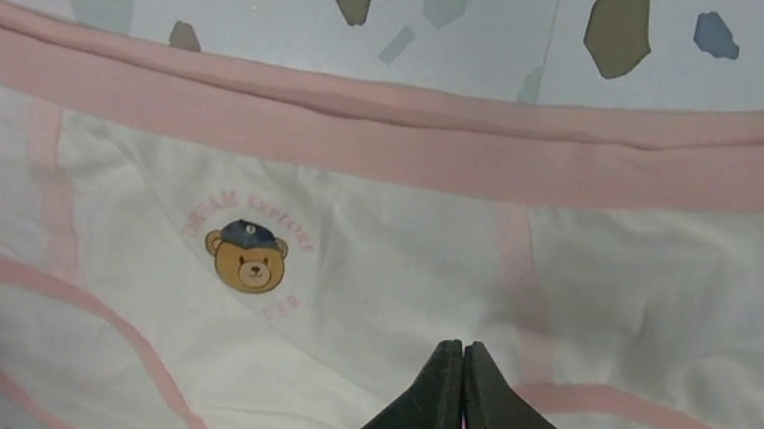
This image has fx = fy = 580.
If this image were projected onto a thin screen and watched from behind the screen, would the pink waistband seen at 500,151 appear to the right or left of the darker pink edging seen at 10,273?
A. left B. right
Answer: A.
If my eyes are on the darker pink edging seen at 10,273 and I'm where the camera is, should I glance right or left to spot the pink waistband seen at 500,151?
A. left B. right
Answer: B.
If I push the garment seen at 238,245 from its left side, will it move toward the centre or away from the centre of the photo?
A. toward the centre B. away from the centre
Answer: A.
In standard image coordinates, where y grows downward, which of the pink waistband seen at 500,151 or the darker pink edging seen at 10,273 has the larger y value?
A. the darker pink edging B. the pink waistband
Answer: A.
